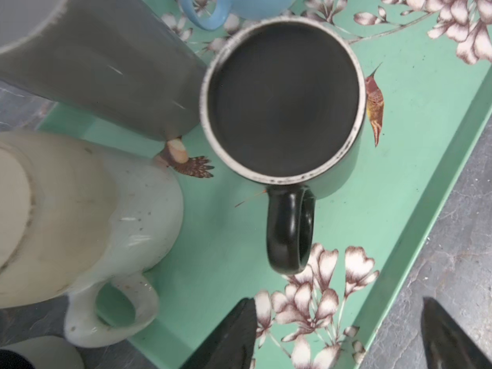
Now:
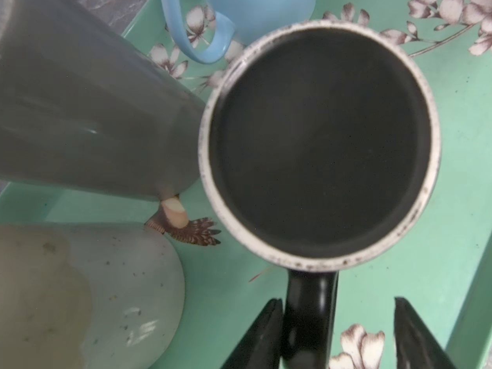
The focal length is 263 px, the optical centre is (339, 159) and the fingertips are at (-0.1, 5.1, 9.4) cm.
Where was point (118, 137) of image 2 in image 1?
[139, 81]
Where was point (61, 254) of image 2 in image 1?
[96, 156]
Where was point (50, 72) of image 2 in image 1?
[97, 23]
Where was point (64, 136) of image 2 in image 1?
[101, 72]
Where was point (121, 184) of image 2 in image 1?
[137, 118]
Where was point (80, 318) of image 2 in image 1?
[109, 200]
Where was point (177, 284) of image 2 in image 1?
[178, 203]
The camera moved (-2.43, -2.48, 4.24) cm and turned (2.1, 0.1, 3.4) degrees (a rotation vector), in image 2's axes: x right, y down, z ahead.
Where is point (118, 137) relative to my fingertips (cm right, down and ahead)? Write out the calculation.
In image 1: (139, 81)
Lens distortion: small, but non-square pixels can throw off triangulation
Estimated depth ~ 12.2 cm
Right of the camera = (x - centre x) * depth / focal length = (118 - 339) * 12.2 / 263 = -10.3 cm
Down from the camera = (y - centre y) * depth / focal length = (137 - 159) * 12.2 / 263 = -1.0 cm
Offset = (right, down, depth) - fingertips = (-10.3, -1.0, 12.2) - (-0.1, 5.1, 9.4) = (-10.2, -6.1, 2.8) cm
Between the fingers? no
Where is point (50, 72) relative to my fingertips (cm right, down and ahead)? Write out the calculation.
In image 1: (97, 23)
Lens distortion: small
With the camera's turn undone = (97, 23) rotated by (-2.1, -0.1, -3.4) degrees = (93, 49)
Shift in x = 93 - 50 = 43 px
Pixels from centre = 93 - 339 = -246 px
Depth = (focal length * move right - pixels from centre * move ahead) / shift = (263 * (-2.43) - (-246) * 4.24) / 43 = (-639.09 - (-1043.04)) / 43 = 403.95 / 43 = 9.4 cm
Right of the camera ~ -10.4 cm
Down from the camera ~ -2.9 cm
Offset = (right, down, depth) - fingertips = (-10.4, -2.9, 9.4) - (-0.1, 5.1, 9.4) = (-10.3, -8.0, 0.0) cm
Between the fingers? no
